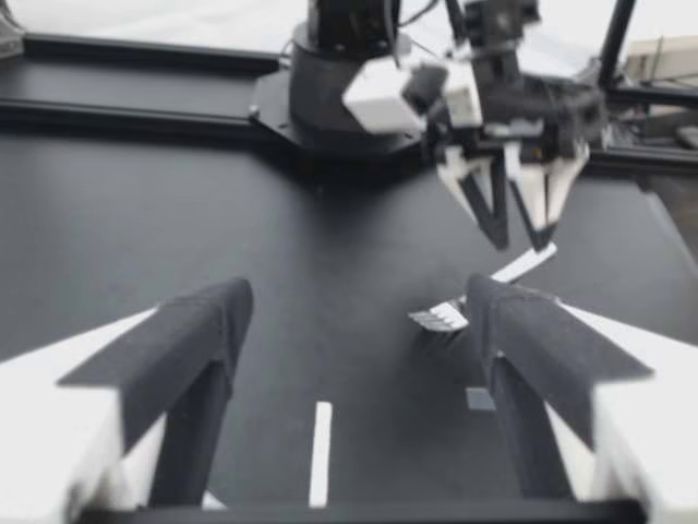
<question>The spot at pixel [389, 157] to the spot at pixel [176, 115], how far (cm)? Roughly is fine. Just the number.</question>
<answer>22</answer>
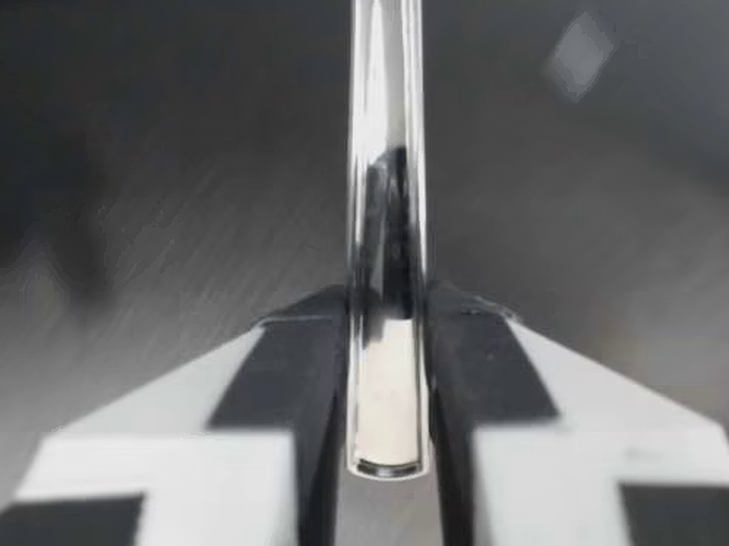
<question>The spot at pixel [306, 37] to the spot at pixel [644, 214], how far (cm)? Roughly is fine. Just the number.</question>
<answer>13</answer>
